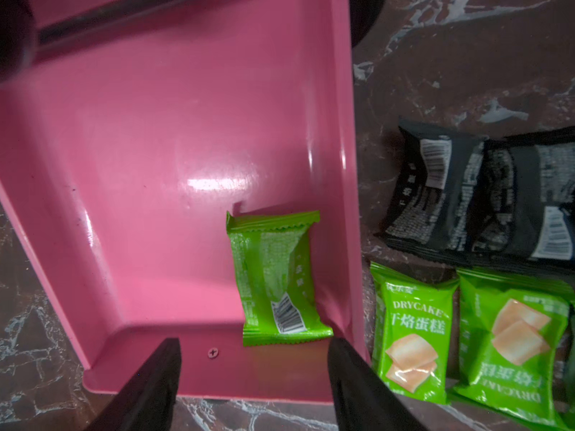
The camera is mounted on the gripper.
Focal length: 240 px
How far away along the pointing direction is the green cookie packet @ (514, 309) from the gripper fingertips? About 4 centimetres
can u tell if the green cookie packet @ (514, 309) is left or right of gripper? Right
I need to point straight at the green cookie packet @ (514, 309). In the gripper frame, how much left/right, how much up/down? 15 centimetres to the right, 2 centimetres down
